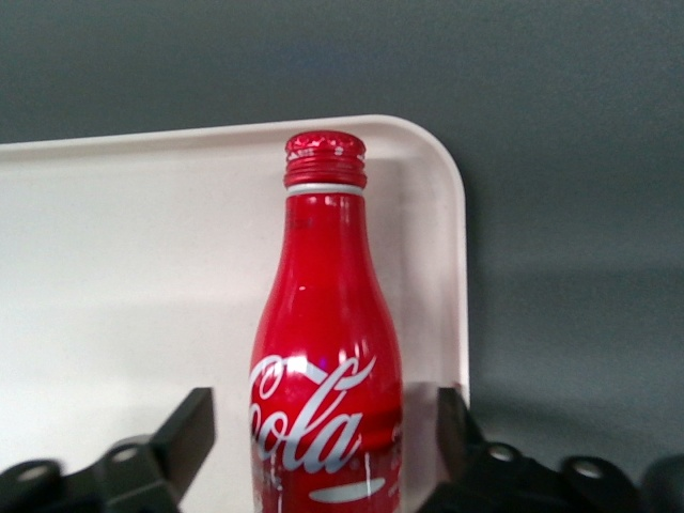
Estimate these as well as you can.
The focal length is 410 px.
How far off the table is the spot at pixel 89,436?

0.0cm

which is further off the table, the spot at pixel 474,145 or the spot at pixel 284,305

the spot at pixel 284,305

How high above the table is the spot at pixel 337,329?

4.4cm

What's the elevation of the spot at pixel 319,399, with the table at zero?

4.9cm

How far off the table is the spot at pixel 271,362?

4.6cm

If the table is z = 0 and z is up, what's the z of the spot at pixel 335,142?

3.8cm

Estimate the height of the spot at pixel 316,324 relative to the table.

4.5cm

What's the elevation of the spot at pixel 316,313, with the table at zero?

4.5cm

